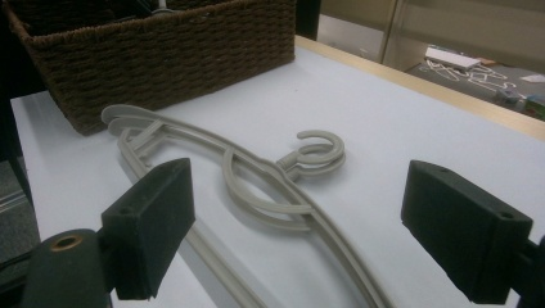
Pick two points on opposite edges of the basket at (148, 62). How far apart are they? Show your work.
Physical span ≈ 32.9 cm
Edges: (37, 67), (274, 67)
Apparent span = 274 − 37 = 237 px
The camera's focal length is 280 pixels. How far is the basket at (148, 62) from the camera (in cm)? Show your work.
Depth = focal length × physical span ÷ apparent span = 280 × 32.9 ÷ 237 = 38.9 cm
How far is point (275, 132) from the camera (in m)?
0.36
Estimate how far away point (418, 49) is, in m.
1.84
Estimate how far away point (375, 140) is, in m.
0.34
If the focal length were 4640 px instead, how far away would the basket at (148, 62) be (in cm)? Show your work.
Depth = focal length × physical span ÷ apparent span = 4640 × 32.9 ÷ 237 = 644.1 cm
